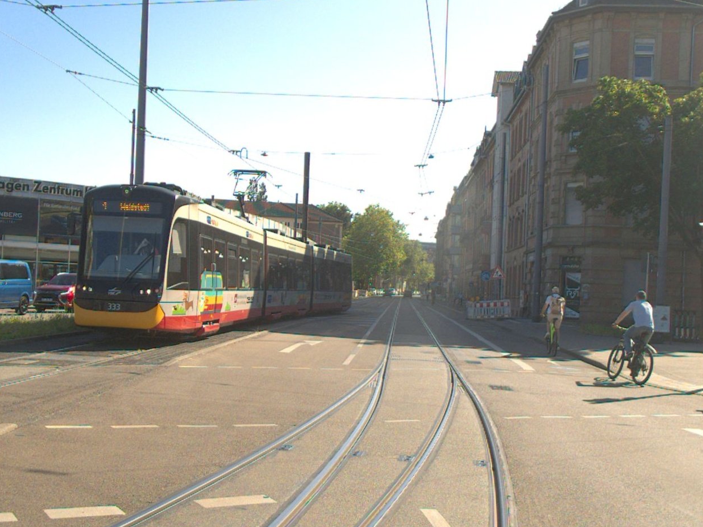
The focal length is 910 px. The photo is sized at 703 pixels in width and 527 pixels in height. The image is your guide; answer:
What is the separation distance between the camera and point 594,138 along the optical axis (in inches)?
1480

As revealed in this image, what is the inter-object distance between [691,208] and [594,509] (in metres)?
33.9

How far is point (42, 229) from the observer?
58293 mm

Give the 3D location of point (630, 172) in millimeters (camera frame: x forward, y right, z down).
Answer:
(38906, 11652, -3614)

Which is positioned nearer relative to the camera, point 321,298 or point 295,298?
point 295,298

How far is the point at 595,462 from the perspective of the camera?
9139mm

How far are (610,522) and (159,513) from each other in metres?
3.28

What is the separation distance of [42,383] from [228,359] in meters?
5.70

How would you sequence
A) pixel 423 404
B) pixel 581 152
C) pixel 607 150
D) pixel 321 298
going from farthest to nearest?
pixel 321 298, pixel 581 152, pixel 607 150, pixel 423 404

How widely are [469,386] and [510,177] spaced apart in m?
55.0

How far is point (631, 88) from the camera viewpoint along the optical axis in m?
38.5

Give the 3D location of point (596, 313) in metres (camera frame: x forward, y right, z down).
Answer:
(46.84, 12.37, 2.41)

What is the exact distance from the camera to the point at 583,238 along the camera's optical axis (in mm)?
47316

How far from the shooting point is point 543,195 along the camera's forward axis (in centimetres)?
5221

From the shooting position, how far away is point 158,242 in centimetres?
2151

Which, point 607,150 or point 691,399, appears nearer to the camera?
point 691,399

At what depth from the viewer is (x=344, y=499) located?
7.06 meters

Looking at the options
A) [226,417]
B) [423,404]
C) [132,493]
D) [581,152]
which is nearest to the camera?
[132,493]

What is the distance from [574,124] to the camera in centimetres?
3948

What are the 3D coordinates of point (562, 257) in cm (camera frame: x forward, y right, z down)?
(4831, 1099, -29)

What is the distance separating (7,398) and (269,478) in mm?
5517

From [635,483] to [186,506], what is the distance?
13.3ft
